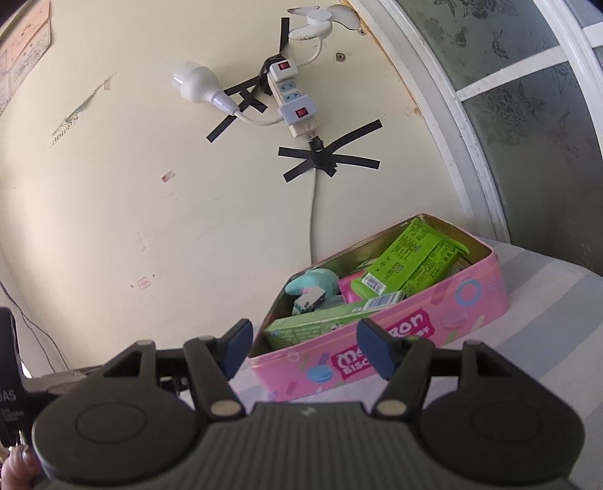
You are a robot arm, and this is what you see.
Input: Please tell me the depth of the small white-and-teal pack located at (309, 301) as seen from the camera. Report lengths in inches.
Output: 16.1 in.
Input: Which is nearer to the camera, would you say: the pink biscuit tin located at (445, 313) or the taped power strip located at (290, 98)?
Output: The pink biscuit tin.
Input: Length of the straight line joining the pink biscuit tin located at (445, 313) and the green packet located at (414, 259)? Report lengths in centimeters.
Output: 7.9 cm.
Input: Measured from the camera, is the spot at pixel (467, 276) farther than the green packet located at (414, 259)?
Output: No.
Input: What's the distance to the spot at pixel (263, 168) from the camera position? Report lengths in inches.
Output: 20.8 in.
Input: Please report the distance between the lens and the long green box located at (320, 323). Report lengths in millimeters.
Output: 309 mm.
